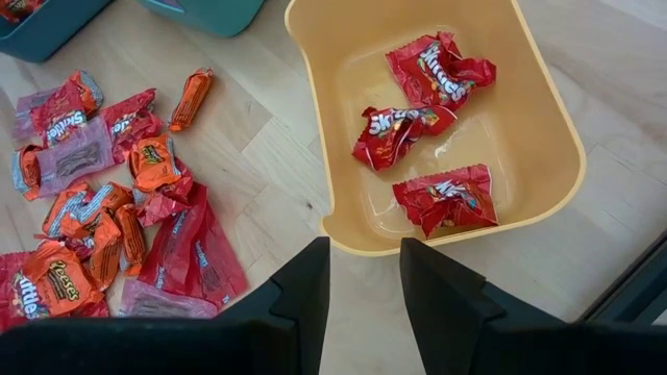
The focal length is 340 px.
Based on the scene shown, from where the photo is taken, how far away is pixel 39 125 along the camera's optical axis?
1.340 feet

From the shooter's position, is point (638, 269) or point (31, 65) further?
point (31, 65)

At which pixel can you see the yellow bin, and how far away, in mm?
(542,115), 189 mm

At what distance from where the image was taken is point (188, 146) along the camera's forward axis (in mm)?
345

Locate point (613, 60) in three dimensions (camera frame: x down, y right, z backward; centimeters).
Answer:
(-9.5, 20.4, -24.3)

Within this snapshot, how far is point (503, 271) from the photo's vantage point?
233 millimetres

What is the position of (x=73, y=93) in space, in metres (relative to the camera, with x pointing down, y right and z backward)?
(-0.116, -0.313, -0.395)

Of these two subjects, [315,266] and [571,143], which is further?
[571,143]

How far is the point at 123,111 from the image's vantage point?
0.37m

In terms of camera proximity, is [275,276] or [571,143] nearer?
[275,276]

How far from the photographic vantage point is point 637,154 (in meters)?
0.23

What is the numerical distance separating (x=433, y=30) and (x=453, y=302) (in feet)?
0.90

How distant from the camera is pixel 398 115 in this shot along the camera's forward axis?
25.2cm

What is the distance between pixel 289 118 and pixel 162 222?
16.0cm

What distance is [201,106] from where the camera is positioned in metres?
0.35

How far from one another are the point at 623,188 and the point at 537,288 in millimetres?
89

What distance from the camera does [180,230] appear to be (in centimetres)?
30.4

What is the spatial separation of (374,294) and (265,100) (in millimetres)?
209
